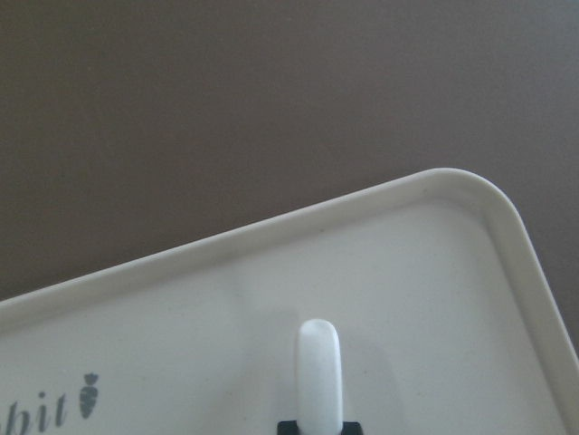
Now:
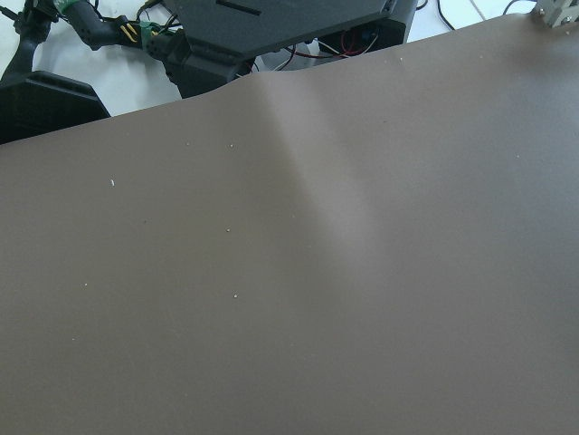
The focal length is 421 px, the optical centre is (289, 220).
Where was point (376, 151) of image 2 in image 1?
out of view
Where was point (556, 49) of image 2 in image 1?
out of view
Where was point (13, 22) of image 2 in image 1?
out of view
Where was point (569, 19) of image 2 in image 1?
out of view
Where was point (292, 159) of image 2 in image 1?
out of view
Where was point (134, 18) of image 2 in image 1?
out of view
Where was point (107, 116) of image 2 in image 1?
out of view
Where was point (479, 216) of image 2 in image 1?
out of view
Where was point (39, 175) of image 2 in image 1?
out of view
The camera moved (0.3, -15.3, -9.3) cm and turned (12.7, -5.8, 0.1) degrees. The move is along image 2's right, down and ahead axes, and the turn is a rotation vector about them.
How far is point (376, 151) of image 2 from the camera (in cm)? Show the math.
In image 1: out of view, so can't triangulate
Estimated depth: about 39.3 cm
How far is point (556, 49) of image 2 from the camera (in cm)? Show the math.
In image 1: out of view, so can't triangulate
Estimated depth: about 44.1 cm
